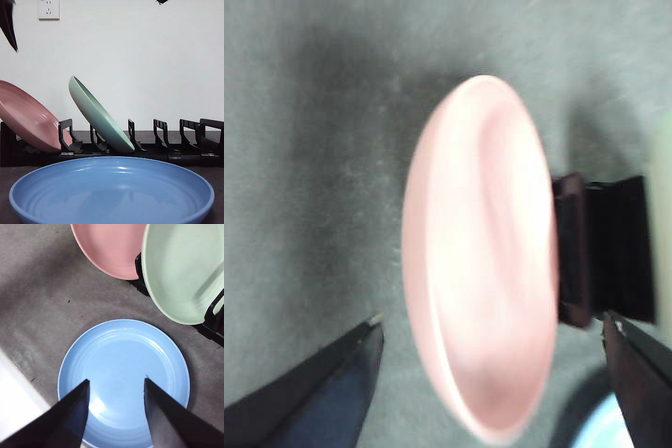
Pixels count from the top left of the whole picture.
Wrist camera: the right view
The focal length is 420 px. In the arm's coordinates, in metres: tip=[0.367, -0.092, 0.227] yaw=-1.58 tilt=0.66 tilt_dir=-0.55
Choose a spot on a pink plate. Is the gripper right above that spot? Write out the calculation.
Pink plate: pixel (480, 253)
Going straight down, the gripper lands at: (394, 315)
Gap right in the picture ≈ 0.042 m
Gap up in the picture ≈ 0.038 m
Picture right, in the arm's axes = (cos(yaw), sin(yaw)) = (cos(-1.58), sin(-1.58)) = (-0.009, -1.000)
Picture up, in the arm's axes = (-sin(yaw), cos(yaw)) = (1.000, -0.009)
Move = gap right × picture right + gap up × picture up = 0.042 × (-0.009, -1.000) + 0.038 × (1.000, -0.009) = (0.038, -0.042) m
New position = tip + move = (0.367, -0.092) + (0.038, -0.042) = (0.405, -0.134) m
Length of the move = √(0.038² + (-0.042)²) = 0.057 m
Lined up (within 0.02 m)? 0.057 ≥ 0.02, so no
